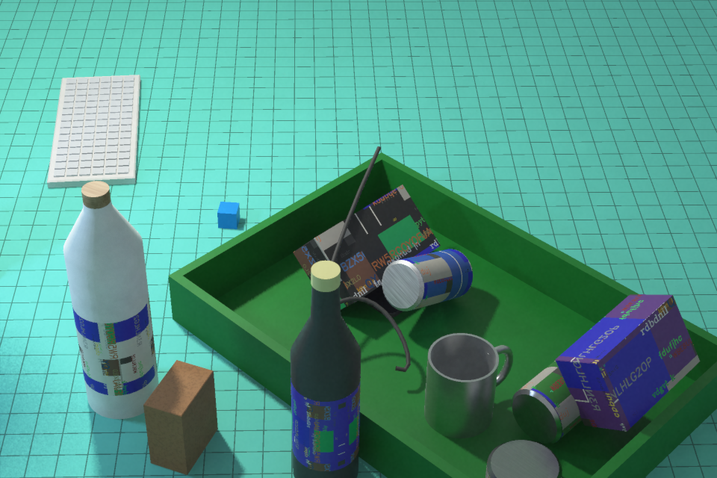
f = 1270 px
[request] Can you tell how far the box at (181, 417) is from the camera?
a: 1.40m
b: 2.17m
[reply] a
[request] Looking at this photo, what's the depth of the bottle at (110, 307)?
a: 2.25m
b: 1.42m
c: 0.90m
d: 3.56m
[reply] b
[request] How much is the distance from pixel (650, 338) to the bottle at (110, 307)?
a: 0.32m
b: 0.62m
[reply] b
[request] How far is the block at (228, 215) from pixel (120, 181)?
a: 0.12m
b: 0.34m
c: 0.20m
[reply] c
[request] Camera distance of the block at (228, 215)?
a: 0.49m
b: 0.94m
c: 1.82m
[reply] c
